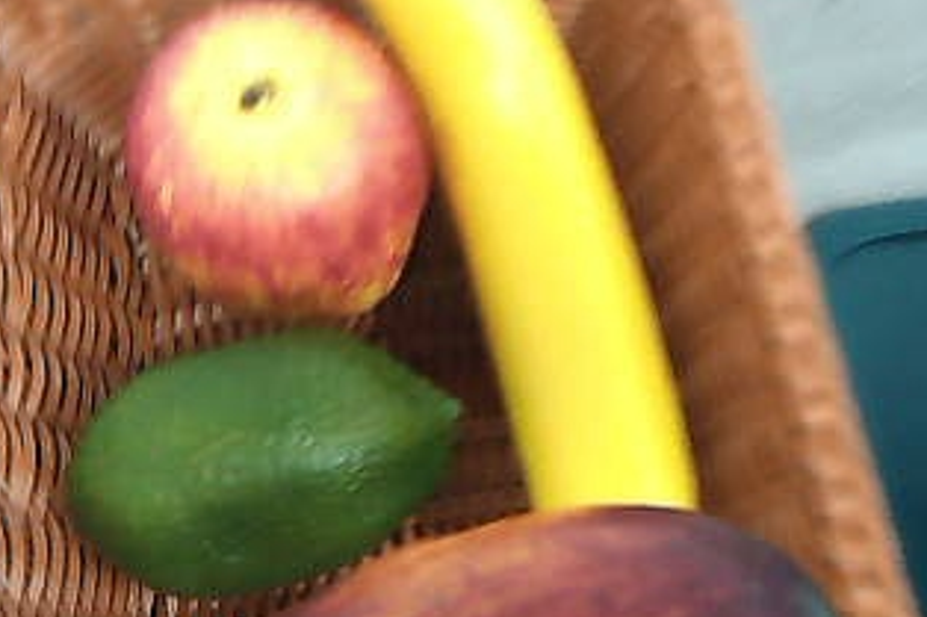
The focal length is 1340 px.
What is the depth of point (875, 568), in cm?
27.8
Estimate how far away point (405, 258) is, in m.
0.322
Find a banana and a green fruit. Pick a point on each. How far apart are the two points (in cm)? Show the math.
Banana: at (565, 299), depth: about 30.9 cm
Green fruit: at (255, 462), depth: about 28.1 cm
Offset across the image: about 7.5 cm
Depth offset = 30.9 - 28.1 = 2.8 cm
Distance = sqrt(offset across the image^2 + depth offset^2) = sqrt(7.5^2 + 2.8^2) = 8.0 cm
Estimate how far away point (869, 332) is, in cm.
36.5
